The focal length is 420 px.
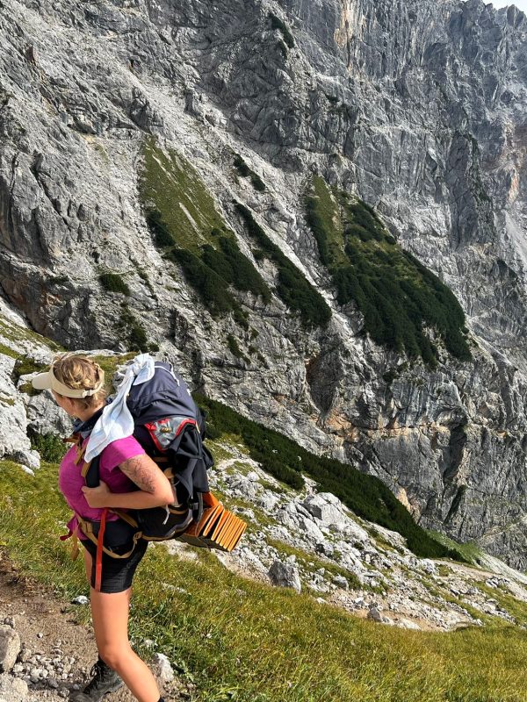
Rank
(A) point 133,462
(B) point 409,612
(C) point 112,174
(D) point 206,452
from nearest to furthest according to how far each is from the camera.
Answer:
(A) point 133,462, (D) point 206,452, (B) point 409,612, (C) point 112,174

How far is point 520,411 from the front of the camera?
2515 inches

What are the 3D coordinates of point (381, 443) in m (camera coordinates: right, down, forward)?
(14.78, 11.59, 52.66)

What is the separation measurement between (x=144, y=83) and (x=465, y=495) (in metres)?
76.4

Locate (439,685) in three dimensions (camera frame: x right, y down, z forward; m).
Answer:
(1.84, 3.50, 4.40)

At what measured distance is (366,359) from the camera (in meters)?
55.9

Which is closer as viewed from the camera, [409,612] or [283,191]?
[409,612]

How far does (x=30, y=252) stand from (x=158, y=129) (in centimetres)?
3198

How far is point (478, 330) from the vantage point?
79312mm

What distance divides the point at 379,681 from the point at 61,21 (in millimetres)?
80117

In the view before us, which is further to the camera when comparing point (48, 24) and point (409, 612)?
point (48, 24)

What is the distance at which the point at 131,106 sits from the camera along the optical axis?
5828cm

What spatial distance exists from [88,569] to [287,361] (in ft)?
153

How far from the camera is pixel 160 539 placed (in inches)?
112

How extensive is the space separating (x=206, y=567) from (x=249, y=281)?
4533 centimetres

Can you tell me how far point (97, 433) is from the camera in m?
2.61

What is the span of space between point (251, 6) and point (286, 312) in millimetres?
64039

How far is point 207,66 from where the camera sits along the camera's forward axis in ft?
244

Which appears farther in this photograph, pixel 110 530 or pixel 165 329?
pixel 165 329

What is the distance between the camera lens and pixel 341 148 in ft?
261

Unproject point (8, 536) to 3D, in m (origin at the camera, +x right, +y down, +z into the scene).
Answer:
(-2.91, 2.12, 4.80)

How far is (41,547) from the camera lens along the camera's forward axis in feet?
16.4

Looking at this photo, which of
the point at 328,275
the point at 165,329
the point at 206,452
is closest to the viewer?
the point at 206,452
